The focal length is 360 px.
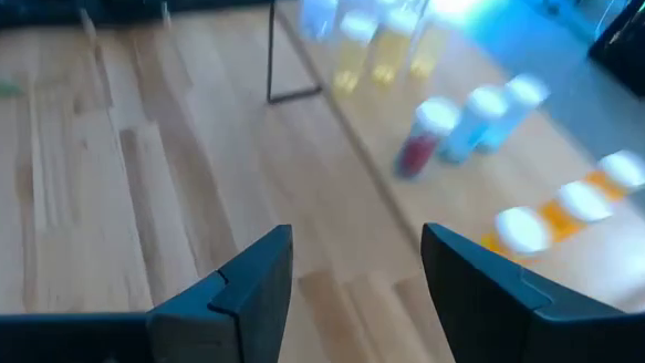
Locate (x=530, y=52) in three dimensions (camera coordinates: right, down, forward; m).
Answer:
(1.357, -0.842, 2.279)

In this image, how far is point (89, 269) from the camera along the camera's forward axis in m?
0.341

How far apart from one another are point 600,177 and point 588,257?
64 millimetres

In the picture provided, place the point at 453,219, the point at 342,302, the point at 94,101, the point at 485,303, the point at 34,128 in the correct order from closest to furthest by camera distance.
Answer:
the point at 485,303, the point at 453,219, the point at 342,302, the point at 34,128, the point at 94,101

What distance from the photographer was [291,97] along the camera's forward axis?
50.9 centimetres

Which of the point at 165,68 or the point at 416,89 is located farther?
the point at 165,68

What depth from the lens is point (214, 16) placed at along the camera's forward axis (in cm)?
58.6

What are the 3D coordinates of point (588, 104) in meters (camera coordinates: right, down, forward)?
(1.565, -0.454, 2.053)

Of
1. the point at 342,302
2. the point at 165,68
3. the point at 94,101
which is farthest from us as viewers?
the point at 165,68

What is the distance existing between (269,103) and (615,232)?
0.404m

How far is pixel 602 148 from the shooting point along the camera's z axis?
72.95 inches

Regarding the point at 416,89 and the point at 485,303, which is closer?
the point at 485,303

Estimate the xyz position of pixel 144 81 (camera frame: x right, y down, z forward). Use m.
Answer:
(-0.240, -0.135, 0.483)

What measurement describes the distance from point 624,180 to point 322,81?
233 millimetres

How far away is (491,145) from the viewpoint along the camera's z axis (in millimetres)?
295

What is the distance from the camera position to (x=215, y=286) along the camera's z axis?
0.222 ft

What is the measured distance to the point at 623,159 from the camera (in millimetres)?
230

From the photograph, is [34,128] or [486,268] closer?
[486,268]

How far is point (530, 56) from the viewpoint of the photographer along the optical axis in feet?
7.366

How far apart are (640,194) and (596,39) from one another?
1366 millimetres

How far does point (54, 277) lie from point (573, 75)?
2.728 metres

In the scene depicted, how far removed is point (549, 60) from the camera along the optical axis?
7.415 feet

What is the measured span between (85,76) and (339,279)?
1.376 ft
